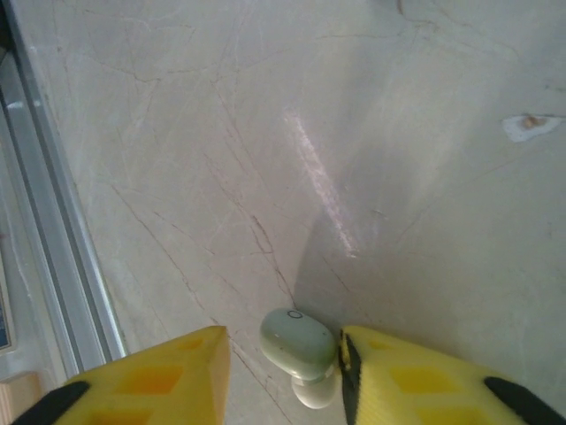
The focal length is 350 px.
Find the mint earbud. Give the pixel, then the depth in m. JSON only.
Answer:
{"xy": [299, 341], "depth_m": 0.092}

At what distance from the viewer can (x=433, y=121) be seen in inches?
3.05

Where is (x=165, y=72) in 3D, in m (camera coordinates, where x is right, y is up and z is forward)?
(-0.040, 0.051, 0.124)

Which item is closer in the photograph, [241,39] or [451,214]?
[451,214]

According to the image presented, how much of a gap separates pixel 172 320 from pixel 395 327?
8.5 centimetres

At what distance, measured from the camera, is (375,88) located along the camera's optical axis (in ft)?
0.275

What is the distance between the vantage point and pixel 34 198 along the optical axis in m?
0.191

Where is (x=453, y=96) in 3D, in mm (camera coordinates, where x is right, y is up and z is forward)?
(38, 25, 75)

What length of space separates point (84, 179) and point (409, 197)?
14.5 centimetres

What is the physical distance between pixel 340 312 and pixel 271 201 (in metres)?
0.037

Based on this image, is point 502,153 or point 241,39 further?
point 241,39

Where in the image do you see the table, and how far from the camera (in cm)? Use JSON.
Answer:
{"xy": [265, 134], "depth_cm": 10.2}

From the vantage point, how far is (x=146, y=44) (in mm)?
128

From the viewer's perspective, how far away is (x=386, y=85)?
8.2cm

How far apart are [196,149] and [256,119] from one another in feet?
0.087

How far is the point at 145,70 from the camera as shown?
0.130 meters

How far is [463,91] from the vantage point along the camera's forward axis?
0.242 feet

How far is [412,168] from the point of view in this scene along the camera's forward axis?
3.18 inches

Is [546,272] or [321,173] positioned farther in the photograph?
[321,173]
